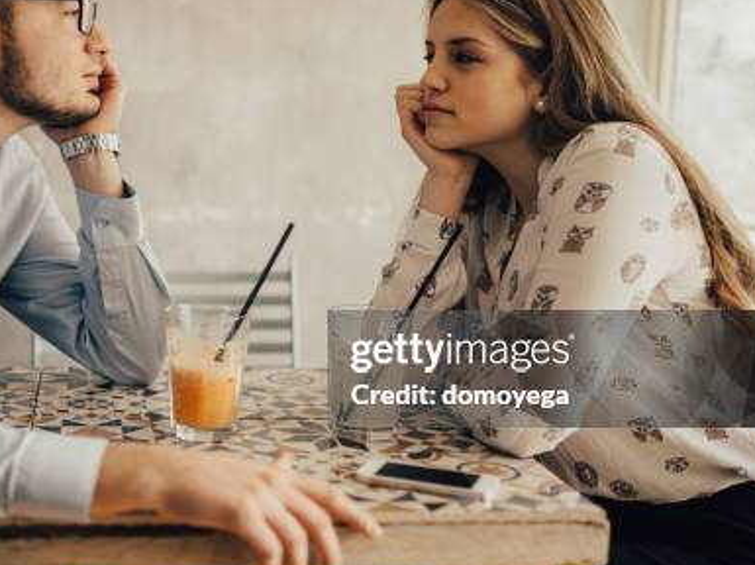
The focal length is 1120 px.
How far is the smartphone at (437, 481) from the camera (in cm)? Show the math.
Opposite edges: (358, 468), (500, 492)
True size across the view ≈ 14.8 cm
Size in pixels = sqrt((500 - 358)^2 + (492 - 468)^2) = 144 px
Distance = focal length * true size / size in pixels = 1120 * 14.8 / 144 = 115.1 cm
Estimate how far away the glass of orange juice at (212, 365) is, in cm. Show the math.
Opposite edges: (205, 305), (198, 442)
True size across the view ≈ 16.4 cm
Size in pixels = sqrt((205 - 198)^2 + (442 - 305)^2) = 137 px
Distance = focal length * true size / size in pixels = 1120 * 16.4 / 137 = 134.1 cm
